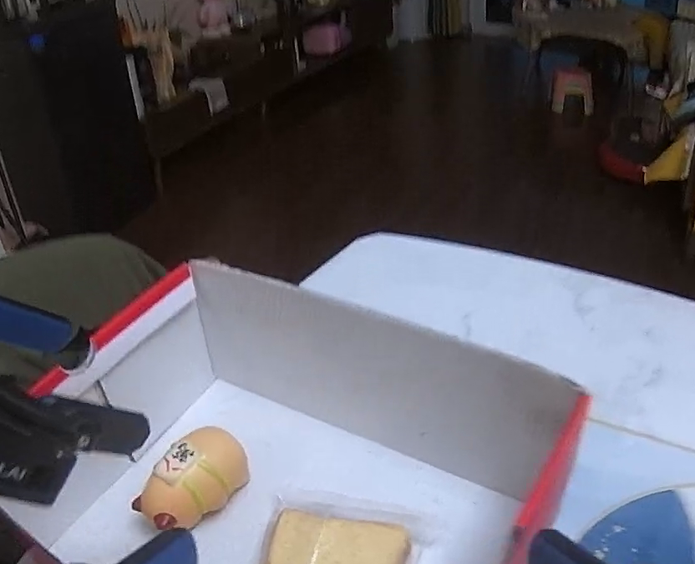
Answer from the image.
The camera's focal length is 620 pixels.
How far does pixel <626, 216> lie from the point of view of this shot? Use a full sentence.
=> Pixel <626, 216> is at a depth of 210.2 centimetres.
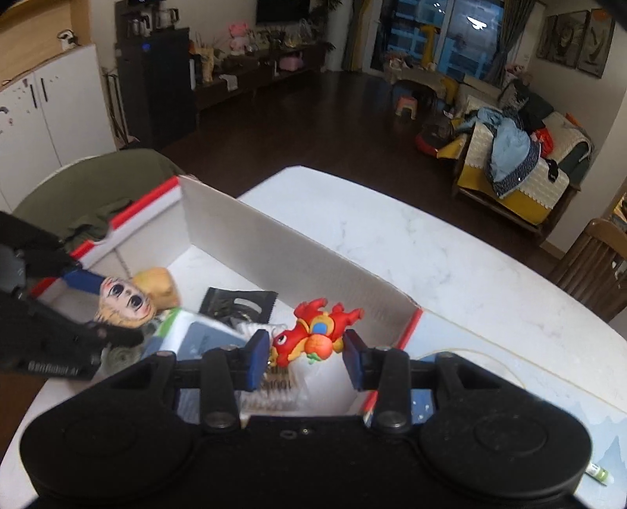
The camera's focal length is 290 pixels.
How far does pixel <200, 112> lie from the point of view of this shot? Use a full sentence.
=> Pixel <200, 112> is at a depth of 222.5 centimetres.
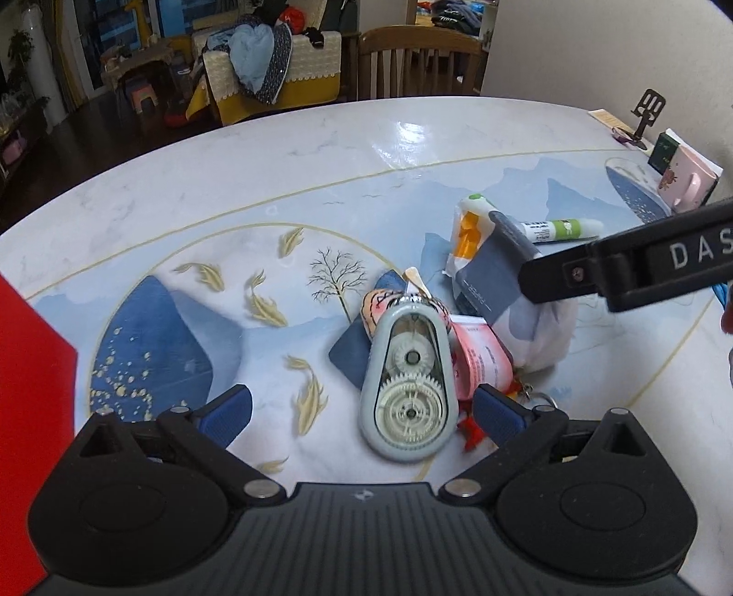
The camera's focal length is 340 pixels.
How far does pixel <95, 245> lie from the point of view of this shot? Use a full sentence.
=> Pixel <95, 245> is at a depth of 25.7 centimetres.
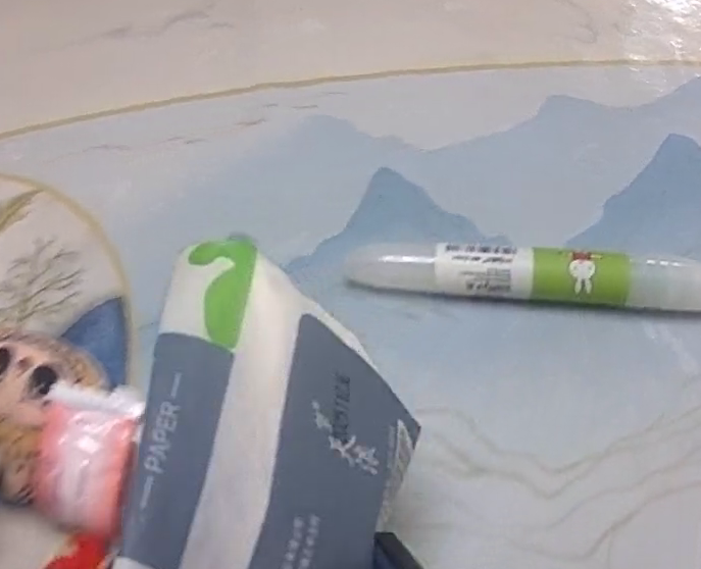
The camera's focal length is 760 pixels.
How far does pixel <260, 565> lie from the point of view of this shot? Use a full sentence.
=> Pixel <260, 565> is at a depth of 11.2 centimetres.
